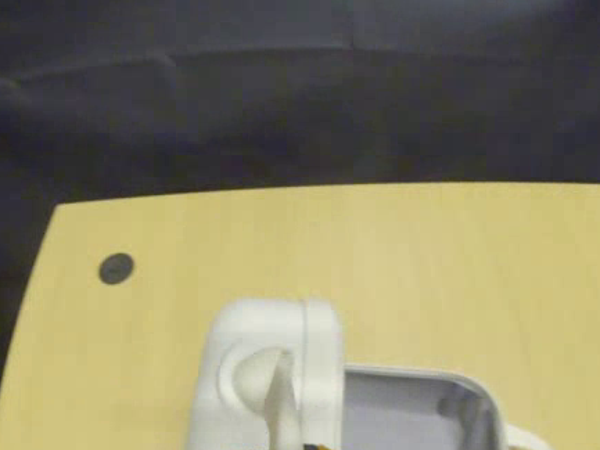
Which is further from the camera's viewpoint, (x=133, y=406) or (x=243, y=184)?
(x=243, y=184)

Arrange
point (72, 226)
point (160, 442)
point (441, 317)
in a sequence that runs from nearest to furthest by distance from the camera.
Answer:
1. point (160, 442)
2. point (441, 317)
3. point (72, 226)

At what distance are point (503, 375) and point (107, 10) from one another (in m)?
0.902

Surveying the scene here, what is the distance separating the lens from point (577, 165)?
3.010 feet

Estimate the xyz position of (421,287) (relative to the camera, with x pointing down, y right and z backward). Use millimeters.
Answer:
(98, 173, -605)

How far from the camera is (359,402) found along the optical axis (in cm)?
47.2

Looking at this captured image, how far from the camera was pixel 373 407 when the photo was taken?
46.9cm

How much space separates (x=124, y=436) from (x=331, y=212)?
19.07 inches

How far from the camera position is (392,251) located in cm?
65.3

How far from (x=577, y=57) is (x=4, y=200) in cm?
137.7

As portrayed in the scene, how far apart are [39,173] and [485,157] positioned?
1.027 m

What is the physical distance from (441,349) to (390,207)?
289mm

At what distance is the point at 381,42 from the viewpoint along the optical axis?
72.3 centimetres

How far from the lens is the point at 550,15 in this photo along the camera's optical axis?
644 millimetres

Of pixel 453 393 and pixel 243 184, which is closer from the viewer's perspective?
pixel 453 393

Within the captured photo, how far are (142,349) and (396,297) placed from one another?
0.354 metres

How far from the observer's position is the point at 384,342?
0.541 meters

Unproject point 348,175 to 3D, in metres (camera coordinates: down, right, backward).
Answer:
(-0.125, 0.106, -0.958)

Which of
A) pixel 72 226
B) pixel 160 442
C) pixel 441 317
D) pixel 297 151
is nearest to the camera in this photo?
pixel 160 442

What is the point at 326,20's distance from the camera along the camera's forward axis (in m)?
0.694

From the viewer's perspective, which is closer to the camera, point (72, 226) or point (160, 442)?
point (160, 442)

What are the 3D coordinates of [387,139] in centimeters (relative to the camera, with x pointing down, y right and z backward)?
(-20.2, 17.9, -88.5)

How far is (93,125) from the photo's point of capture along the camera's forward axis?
836mm
